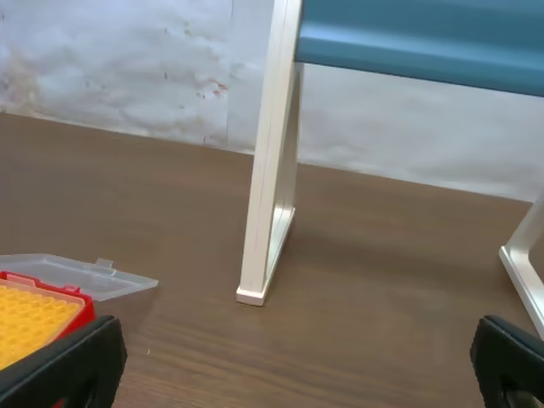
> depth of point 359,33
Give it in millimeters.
273
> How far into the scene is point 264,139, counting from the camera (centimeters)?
30.6
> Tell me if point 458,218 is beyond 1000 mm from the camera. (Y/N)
N.
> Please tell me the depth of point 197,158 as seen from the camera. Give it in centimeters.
62.2
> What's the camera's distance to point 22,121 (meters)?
0.699
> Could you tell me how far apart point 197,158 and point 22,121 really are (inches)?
13.6
